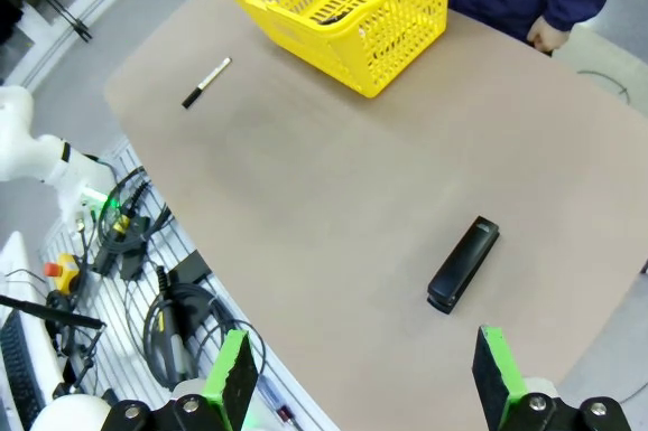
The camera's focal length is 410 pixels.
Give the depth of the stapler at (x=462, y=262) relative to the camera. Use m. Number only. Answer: 0.439
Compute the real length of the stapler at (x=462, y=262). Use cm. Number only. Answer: 11.9
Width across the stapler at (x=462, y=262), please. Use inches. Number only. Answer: 1.4
